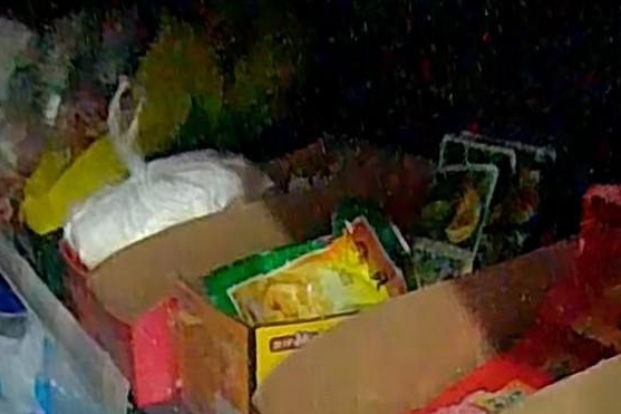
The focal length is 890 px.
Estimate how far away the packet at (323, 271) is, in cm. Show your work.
Opposite edges: (231, 317), (400, 230)
Physical span ≈ 12.1 cm
Apparent span = √((400 − 231)² + (317 − 230)²) = 190 px
Distance from the camera = focal length × physical span / apparent span = 890 × 12.1 / 190 = 56.7 cm
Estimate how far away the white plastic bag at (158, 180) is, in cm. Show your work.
Opposite edges: (118, 83), (272, 187)
Physical span ≈ 13.9 cm
Apparent span = √((272 − 118)² + (187 − 83)²) = 186 px
Distance from the camera = focal length × physical span / apparent span = 890 × 13.9 / 186 = 66.5 cm
